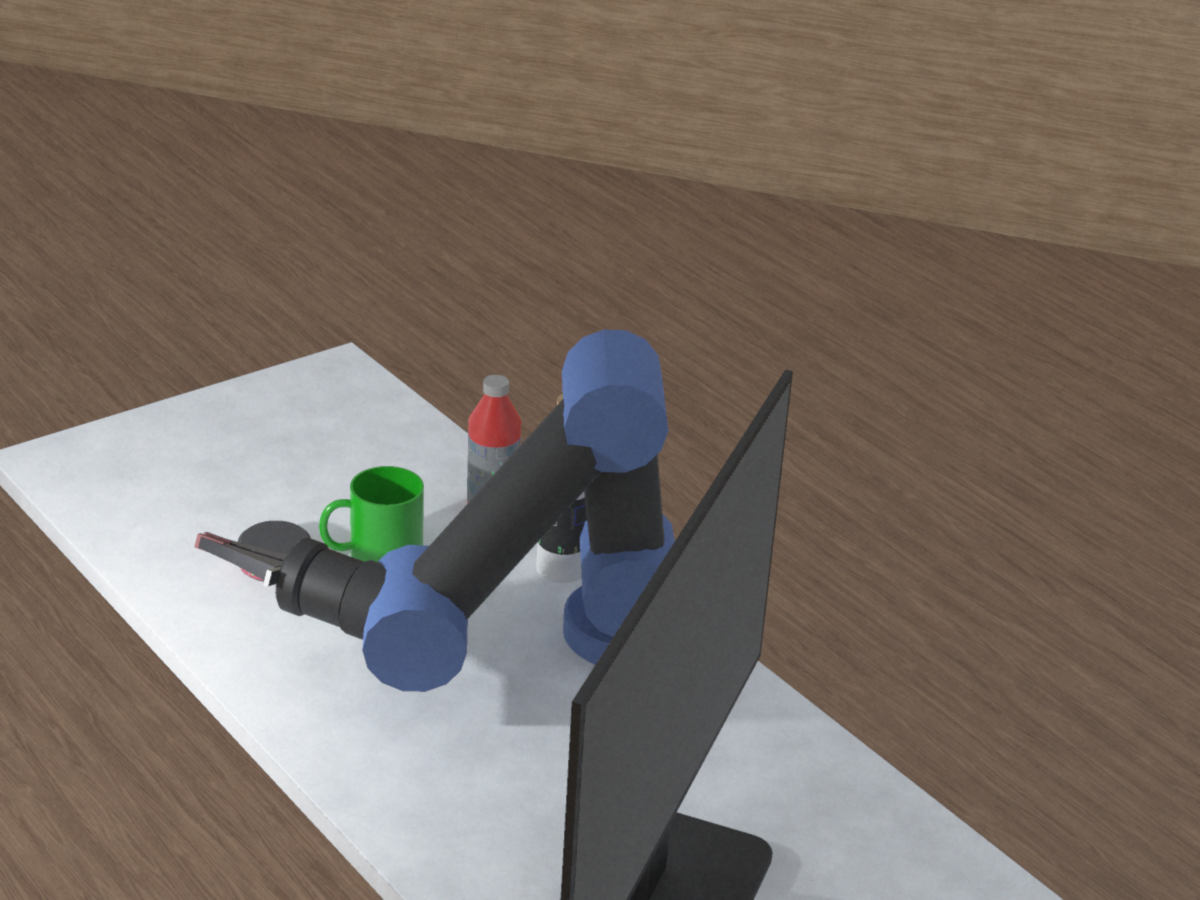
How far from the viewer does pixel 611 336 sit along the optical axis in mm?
2304

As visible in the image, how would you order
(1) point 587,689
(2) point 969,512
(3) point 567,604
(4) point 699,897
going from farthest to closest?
1. (2) point 969,512
2. (3) point 567,604
3. (4) point 699,897
4. (1) point 587,689

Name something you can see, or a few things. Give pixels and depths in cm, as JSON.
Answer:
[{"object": "mug", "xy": [380, 513], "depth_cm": 247.6}]

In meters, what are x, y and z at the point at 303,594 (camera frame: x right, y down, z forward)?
(-0.312, 0.152, 2.294)

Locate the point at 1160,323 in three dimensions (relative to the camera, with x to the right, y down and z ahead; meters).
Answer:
(1.204, -0.272, 4.680)

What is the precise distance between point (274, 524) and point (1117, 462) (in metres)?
2.14

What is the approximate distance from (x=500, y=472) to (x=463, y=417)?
1.93 m

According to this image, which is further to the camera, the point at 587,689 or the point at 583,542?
the point at 583,542

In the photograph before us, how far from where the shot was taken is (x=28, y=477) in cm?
266.9

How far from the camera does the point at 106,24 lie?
17.804 feet

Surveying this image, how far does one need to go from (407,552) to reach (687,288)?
247.5cm

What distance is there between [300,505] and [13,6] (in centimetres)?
326.4

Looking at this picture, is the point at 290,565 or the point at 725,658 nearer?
the point at 725,658

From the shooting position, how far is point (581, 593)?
8.082 feet

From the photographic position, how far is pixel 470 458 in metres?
2.61

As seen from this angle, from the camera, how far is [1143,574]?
387.0 cm

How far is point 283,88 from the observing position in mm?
5371

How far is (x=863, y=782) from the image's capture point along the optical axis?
2265 millimetres
